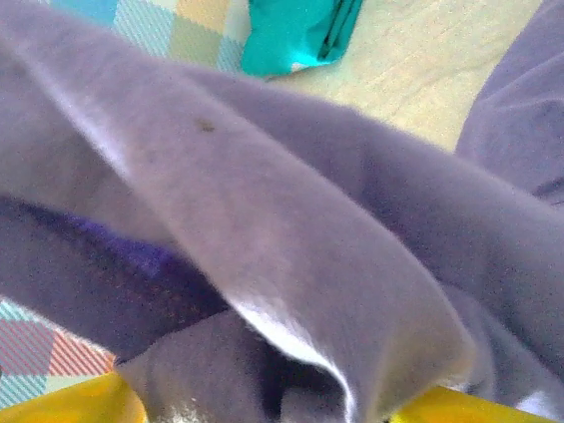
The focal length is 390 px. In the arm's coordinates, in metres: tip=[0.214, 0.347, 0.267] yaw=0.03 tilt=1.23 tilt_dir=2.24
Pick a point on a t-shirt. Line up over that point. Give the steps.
T-shirt: at (275, 219)
Where the gripper would land: (246, 388)
Error right in the image ≈ 0.036 m
Error up in the image ≈ 0.026 m
Image right, in the arm's axes = (cos(yaw), sin(yaw)) = (cos(0.03), sin(0.03)) = (1.000, 0.030)
Image up, in the arm's axes = (-sin(yaw), cos(yaw)) = (-0.030, 1.000)
Move = error right · image right + error up · image up = 0.036 · (1.000, 0.030) + 0.026 · (-0.030, 1.000) = (0.035, 0.027) m
Target = tip + move = (0.214, 0.347) + (0.035, 0.027) = (0.249, 0.374) m
Distance to move = √(0.035² + 0.027²) = 0.044 m
Lined up already (within 0.02 m)? 0.044 ≥ 0.02, so no
